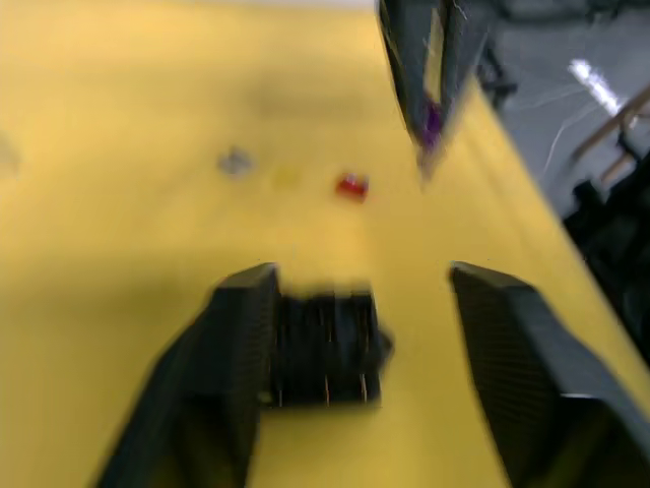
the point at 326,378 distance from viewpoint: 14.5 centimeters
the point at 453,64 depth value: 9.3 centimeters
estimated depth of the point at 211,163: 22.8 centimeters
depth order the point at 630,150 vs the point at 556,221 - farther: the point at 630,150
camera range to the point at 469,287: 9.1 centimeters
